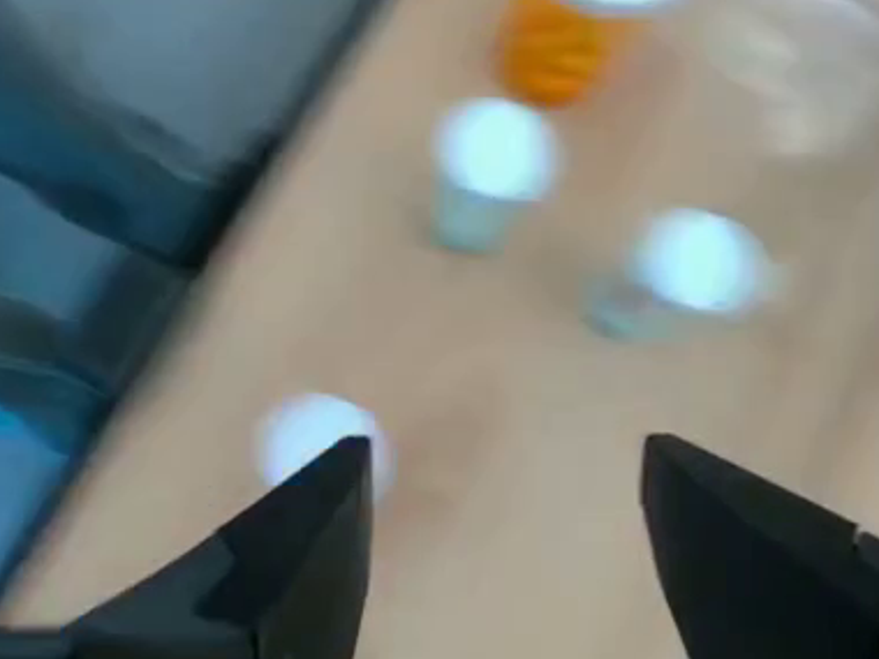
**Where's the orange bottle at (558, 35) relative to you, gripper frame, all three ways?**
27 mm to the right, 64 mm up and 141 mm forward

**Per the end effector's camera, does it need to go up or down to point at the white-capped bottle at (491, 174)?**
up

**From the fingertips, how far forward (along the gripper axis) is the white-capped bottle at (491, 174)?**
94 mm

